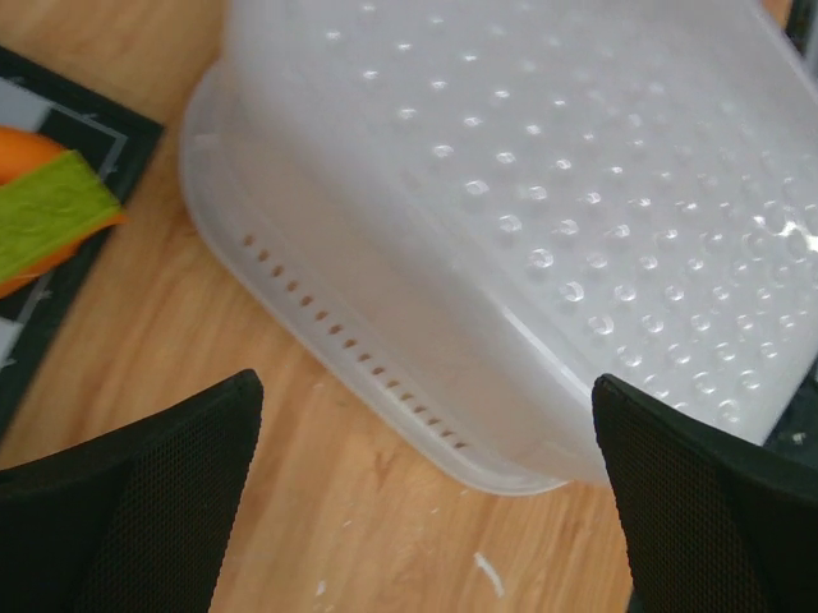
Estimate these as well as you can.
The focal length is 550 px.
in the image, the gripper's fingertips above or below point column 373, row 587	above
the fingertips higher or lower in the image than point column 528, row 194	lower
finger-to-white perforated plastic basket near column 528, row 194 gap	9.6 cm
